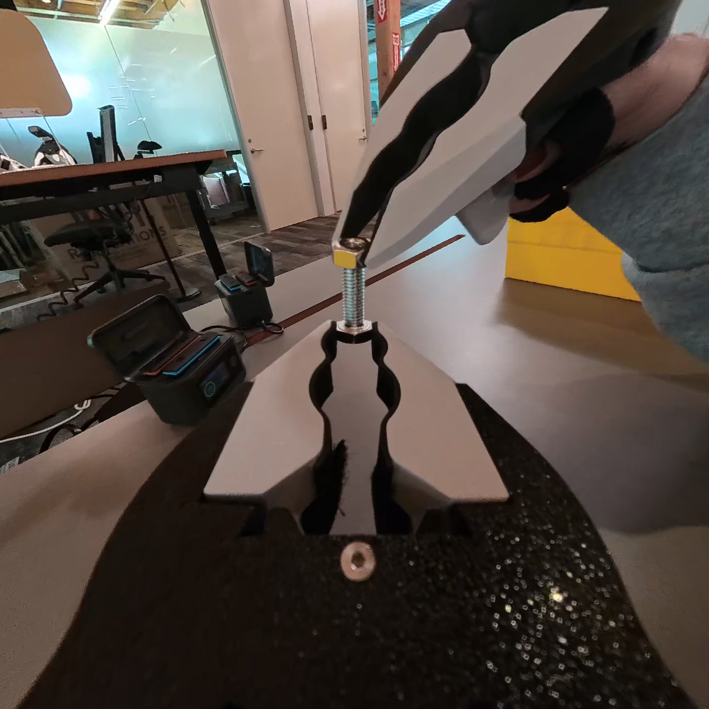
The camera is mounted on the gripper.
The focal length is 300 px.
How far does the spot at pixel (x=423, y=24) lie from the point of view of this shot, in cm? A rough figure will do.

~433 cm

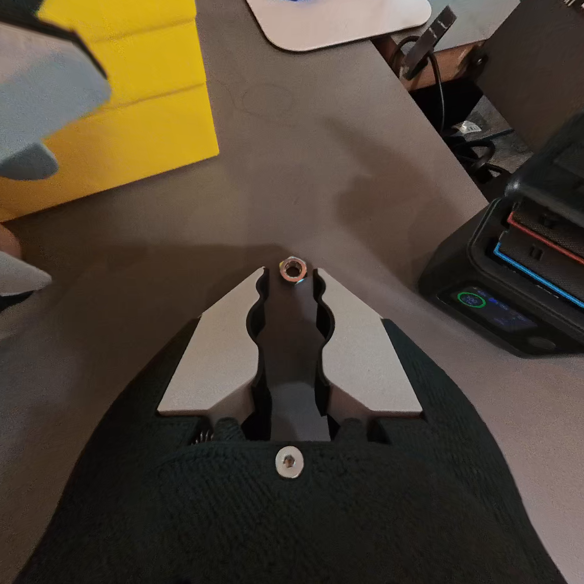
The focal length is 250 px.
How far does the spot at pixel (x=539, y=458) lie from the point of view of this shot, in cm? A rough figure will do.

~13 cm

